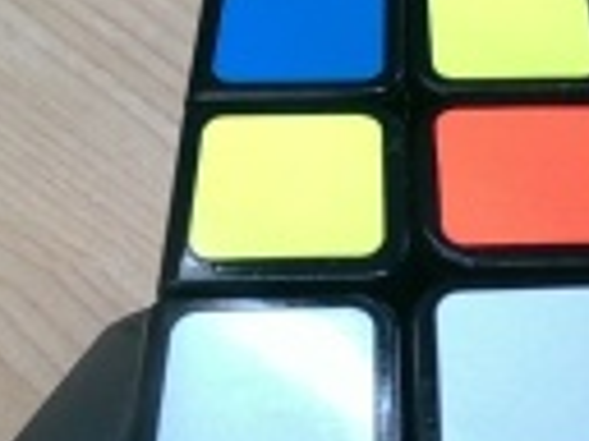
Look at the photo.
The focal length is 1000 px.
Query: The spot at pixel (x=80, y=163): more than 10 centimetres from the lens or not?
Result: Yep
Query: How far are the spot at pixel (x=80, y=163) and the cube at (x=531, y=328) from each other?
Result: About 11.0 centimetres
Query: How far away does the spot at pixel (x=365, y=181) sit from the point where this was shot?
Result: About 7.7 centimetres
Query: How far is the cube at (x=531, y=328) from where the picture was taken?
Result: About 6.7 centimetres
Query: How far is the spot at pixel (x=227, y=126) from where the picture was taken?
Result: About 8.2 centimetres
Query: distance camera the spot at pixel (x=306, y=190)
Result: About 7.7 centimetres
